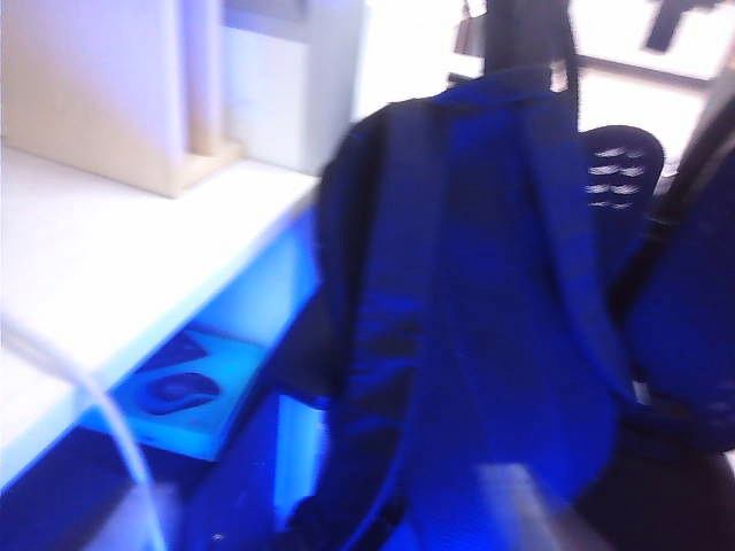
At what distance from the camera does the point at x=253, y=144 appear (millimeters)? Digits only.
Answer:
573
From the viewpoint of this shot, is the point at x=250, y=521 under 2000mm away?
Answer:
Yes.
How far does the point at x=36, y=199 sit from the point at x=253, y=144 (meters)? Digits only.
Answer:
0.214
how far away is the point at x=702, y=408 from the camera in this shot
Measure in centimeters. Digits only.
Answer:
64.0
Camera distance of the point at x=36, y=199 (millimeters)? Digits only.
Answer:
452
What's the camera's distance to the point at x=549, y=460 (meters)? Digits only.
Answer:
0.527
